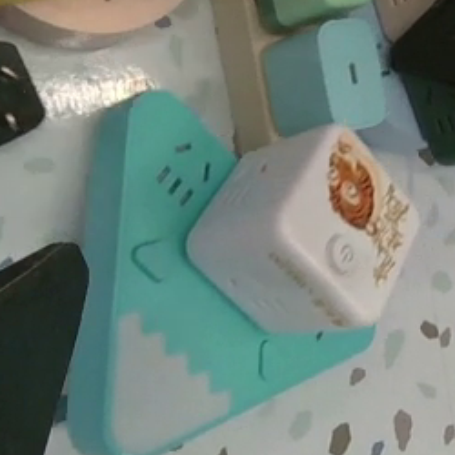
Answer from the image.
Q: Sorting the image centre and the blue cube at (321, 71) by x descending, which comes first, the centre or the object?
A: The object
Q: Suppose I flip the picture like a mirror. Where does the socket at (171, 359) land relative to the blue cube at (321, 71): left or right?
A: Right
Q: Would the claim 'the white cube at (304, 237) sits to the left of the socket from the camera's view' be accurate?
A: No
Q: Suppose the image is mirrored so that its top and bottom trade places. Is the white cube at (304, 237) then on the left or right side?
A: Right
